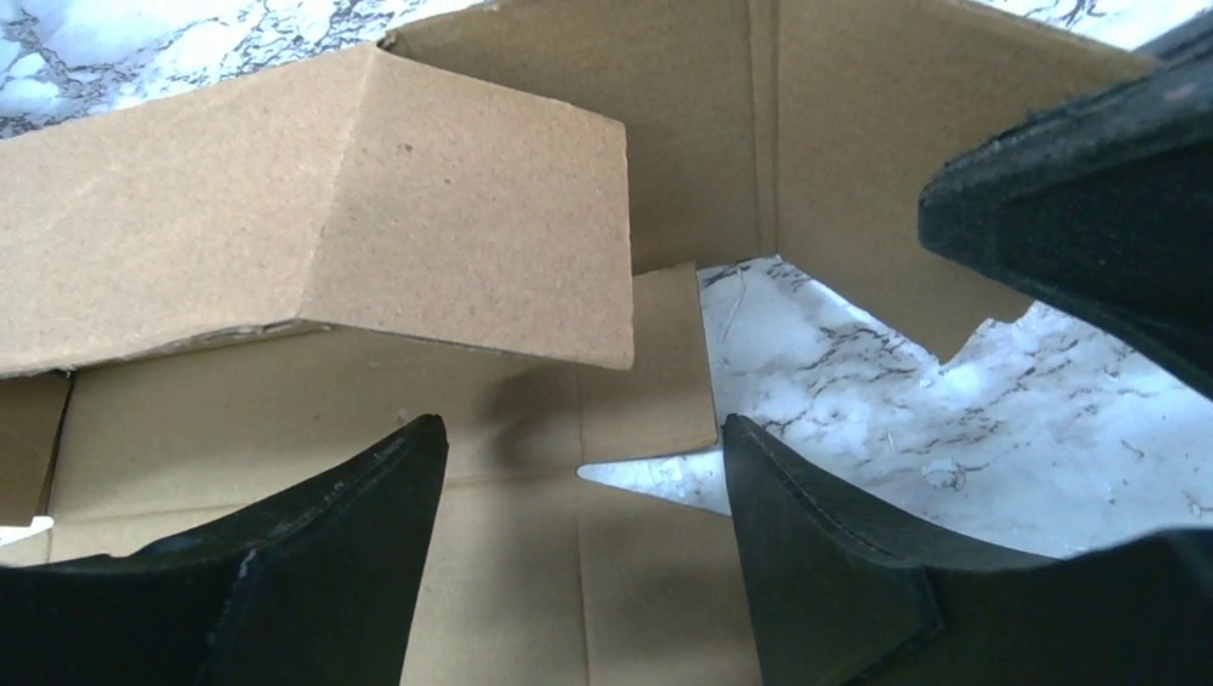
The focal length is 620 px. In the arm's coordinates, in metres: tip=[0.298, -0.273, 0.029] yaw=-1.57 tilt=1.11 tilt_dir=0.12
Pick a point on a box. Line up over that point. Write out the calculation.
Box: pixel (376, 199)
Where the gripper would land: (582, 428)
Error right in the image: about -0.005 m
Error up in the image: about 0.022 m
Image right, in the arm's axes = (cos(yaw), sin(yaw)) = (cos(-1.57), sin(-1.57)) = (0.001, -1.000)
Image up, in the arm's axes = (-sin(yaw), cos(yaw)) = (1.000, 0.001)
Move = error right * image right + error up * image up = -0.005 * (0.001, -1.000) + 0.022 * (1.000, 0.001) = (0.022, 0.005) m
Target = tip + move = (0.298, -0.273) + (0.022, 0.005) = (0.320, -0.268) m
Length of the move = sqrt(0.022^2 + 0.005^2) = 0.023 m
Lined up before the move (within 0.02 m)? 0.023 >= 0.02, so no
